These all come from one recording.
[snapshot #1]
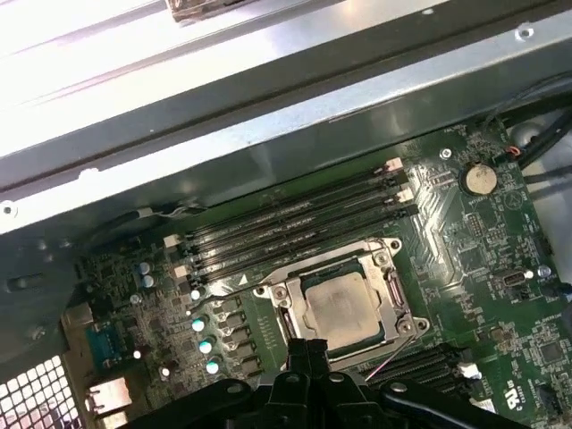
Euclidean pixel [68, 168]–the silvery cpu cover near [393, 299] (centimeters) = 20
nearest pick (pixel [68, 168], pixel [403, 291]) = pixel [68, 168]
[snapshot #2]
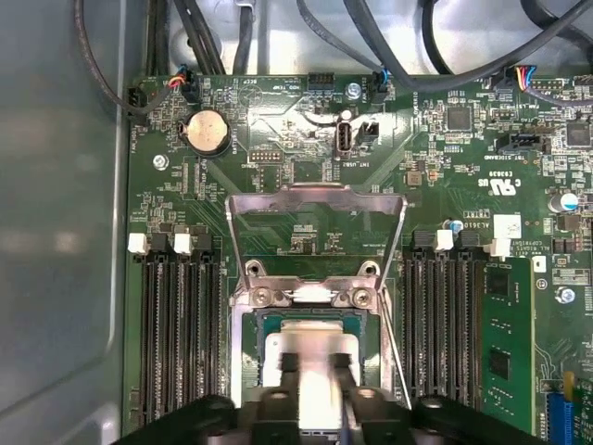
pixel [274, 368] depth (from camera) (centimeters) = 16
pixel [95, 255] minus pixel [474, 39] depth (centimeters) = -4
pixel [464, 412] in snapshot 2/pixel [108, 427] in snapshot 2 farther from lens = pixel [108, 427] in snapshot 2
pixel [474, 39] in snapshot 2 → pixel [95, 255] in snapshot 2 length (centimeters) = 22
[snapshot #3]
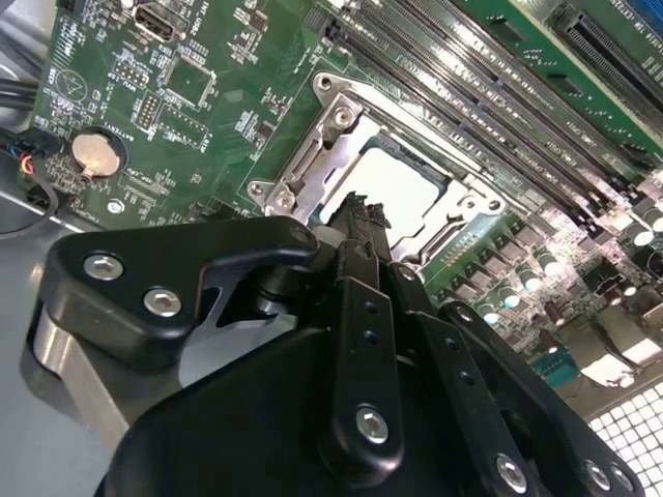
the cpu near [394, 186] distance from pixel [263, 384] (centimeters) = 12
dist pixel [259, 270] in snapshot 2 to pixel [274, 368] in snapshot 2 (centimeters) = 4
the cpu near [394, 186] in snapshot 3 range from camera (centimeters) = 18
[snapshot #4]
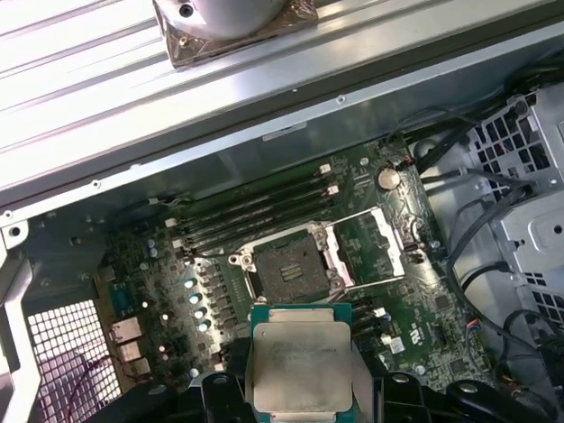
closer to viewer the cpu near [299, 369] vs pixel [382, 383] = pixel [382, 383]
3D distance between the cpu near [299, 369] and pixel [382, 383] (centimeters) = 5
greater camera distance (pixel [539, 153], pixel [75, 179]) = pixel [539, 153]
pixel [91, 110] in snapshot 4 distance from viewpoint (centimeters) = 37
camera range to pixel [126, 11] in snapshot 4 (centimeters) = 38
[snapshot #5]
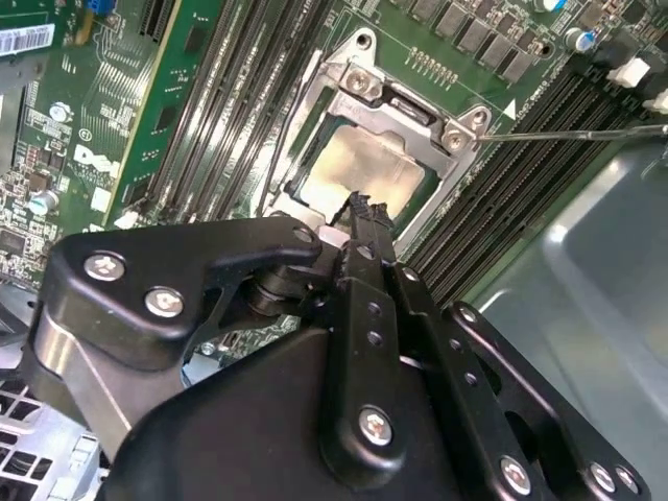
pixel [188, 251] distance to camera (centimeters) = 8
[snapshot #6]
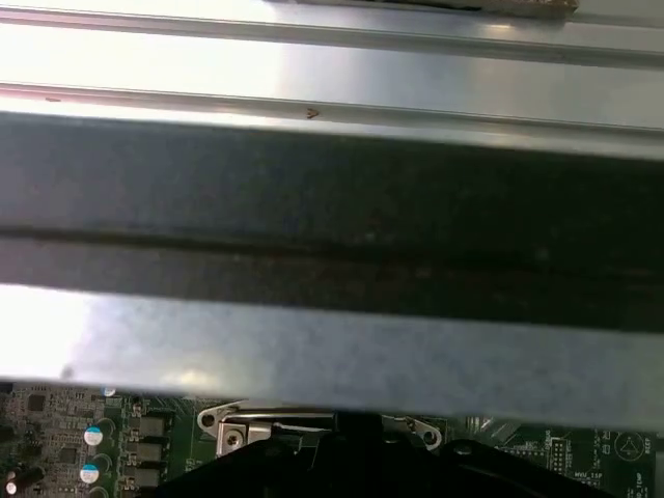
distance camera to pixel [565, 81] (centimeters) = 21
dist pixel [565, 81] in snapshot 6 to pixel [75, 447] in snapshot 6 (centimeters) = 29
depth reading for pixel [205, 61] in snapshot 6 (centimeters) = 21
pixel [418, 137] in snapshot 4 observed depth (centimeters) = 35
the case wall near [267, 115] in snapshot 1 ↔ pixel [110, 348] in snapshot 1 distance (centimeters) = 21
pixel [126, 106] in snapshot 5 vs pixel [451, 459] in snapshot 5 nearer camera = pixel [451, 459] in snapshot 5
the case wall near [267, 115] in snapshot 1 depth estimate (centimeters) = 9
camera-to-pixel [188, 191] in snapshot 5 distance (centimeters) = 18
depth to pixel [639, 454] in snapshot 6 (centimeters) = 17
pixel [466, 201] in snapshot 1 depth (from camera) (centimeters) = 23
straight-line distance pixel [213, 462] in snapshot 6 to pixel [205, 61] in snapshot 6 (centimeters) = 19
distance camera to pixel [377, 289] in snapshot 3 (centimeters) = 11
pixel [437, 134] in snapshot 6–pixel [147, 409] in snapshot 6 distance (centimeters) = 19
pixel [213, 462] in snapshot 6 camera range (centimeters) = 10
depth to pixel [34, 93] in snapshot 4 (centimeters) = 37
